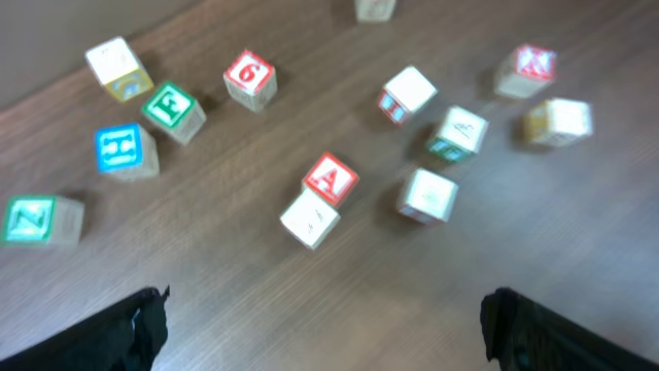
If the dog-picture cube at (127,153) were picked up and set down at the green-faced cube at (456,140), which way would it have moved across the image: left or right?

right

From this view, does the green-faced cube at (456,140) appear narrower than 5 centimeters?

Yep

